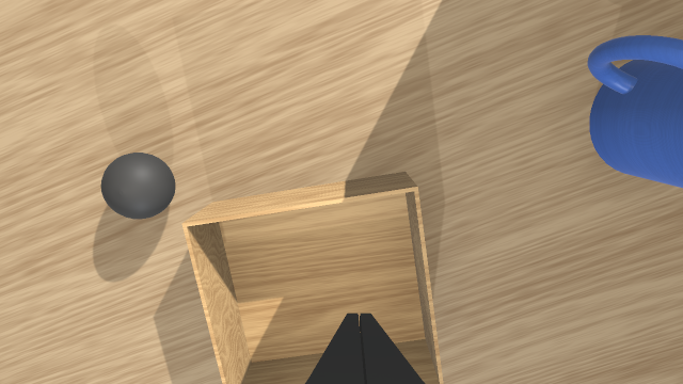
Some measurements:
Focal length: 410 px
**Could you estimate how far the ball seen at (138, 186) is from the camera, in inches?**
Somewhere near 8.9 in.

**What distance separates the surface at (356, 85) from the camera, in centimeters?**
Close to 25.0 cm.

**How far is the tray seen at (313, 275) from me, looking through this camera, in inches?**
Around 10.7 in.

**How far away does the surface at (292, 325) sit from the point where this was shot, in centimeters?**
The depth is 28.1 cm.

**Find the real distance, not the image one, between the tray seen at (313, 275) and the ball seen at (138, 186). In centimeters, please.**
Best guess: 12.0 cm.

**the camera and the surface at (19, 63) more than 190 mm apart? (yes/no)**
yes

